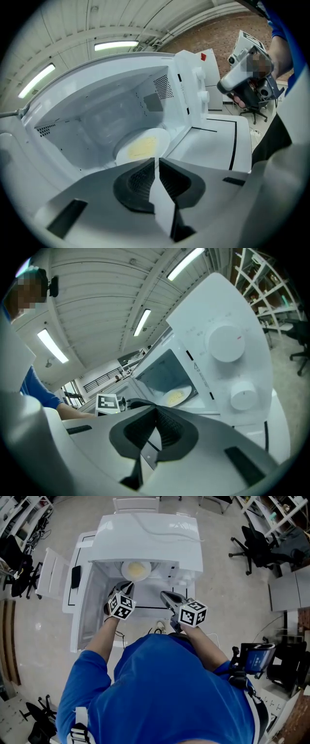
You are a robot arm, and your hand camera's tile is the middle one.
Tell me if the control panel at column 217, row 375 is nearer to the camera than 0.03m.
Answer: No.
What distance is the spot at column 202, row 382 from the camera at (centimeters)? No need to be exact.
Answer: 14cm.
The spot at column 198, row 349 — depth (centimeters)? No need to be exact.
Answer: 9cm.
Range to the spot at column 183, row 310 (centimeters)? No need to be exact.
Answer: 8cm.
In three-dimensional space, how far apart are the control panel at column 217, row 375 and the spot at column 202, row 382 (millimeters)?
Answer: 58mm.
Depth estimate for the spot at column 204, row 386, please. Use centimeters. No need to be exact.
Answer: 14cm.
